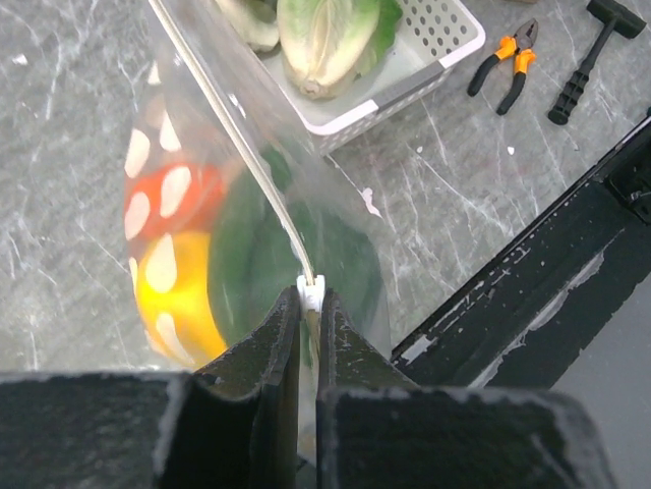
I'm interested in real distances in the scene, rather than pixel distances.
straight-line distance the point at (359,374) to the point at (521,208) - 43.5 centimetres.
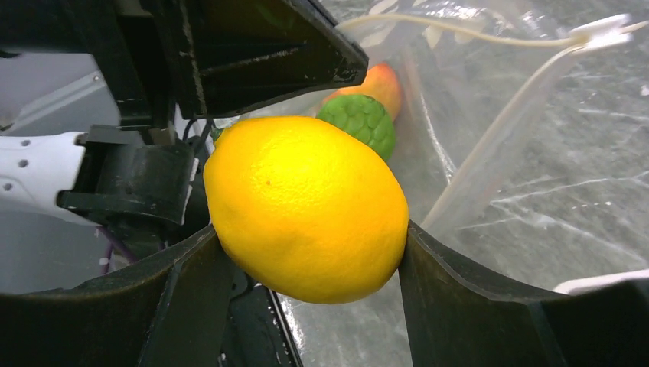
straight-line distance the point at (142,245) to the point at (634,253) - 42.0 centimetres.
